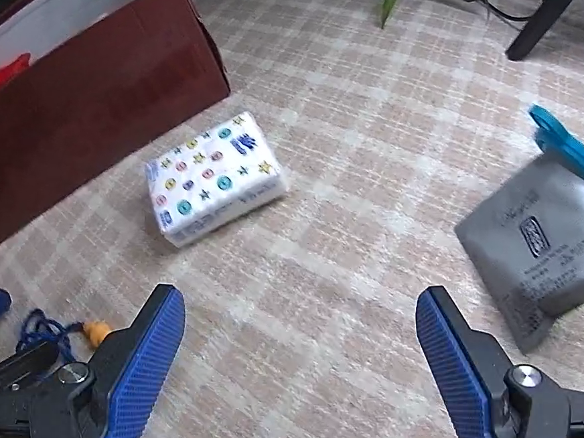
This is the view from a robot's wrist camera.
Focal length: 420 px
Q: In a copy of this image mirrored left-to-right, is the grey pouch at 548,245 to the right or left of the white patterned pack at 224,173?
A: left
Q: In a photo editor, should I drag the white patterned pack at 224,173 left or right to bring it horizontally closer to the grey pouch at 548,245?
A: right
